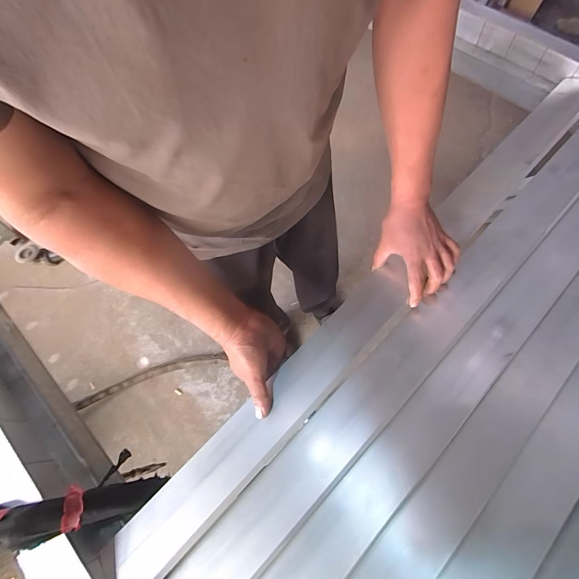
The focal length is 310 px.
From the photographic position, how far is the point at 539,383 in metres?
0.400

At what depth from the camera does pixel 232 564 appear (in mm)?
364

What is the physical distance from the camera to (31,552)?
0.381 metres

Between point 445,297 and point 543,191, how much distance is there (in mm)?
282

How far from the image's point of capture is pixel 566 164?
53.9cm

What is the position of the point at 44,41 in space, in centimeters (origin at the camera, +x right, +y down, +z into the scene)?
(-12.2, -12.4, 17.8)

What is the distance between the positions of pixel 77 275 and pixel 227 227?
5.358 feet

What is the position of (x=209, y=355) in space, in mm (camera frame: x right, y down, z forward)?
(-325, 283, 1340)

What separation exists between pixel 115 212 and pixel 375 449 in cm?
41.8

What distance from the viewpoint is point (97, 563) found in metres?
0.384

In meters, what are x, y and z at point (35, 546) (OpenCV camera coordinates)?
(-0.291, 0.300, 0.380)

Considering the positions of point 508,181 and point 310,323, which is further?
point 310,323

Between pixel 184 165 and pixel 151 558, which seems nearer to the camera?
pixel 184 165

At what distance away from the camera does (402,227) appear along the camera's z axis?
1.488 ft

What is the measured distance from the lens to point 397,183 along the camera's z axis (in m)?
0.439

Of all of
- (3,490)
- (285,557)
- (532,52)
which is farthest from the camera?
(532,52)

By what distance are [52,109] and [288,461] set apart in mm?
417

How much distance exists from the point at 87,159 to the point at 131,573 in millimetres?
465

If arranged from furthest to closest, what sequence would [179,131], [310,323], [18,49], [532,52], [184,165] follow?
1. [310,323]
2. [532,52]
3. [184,165]
4. [179,131]
5. [18,49]

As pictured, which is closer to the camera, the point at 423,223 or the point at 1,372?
the point at 423,223

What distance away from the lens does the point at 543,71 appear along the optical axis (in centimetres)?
68.4

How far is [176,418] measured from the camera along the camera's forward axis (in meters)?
1.285

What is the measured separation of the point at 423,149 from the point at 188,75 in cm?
31.2
